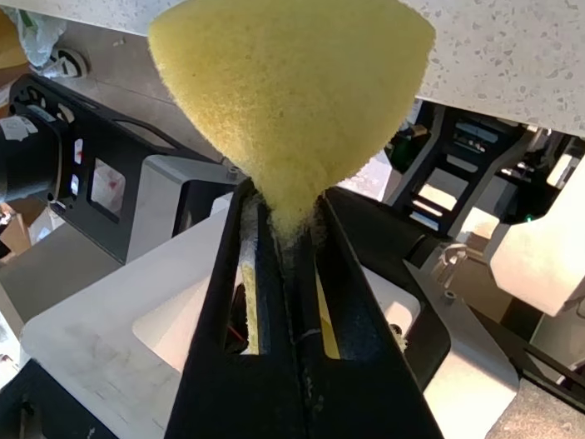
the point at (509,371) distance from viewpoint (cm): 39.1
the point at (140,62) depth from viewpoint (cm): 181.0
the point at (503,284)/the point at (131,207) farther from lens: point at (503,284)
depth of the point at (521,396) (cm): 39.5
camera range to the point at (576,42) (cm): 24.1
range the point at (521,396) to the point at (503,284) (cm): 78.5
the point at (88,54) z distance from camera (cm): 196.0
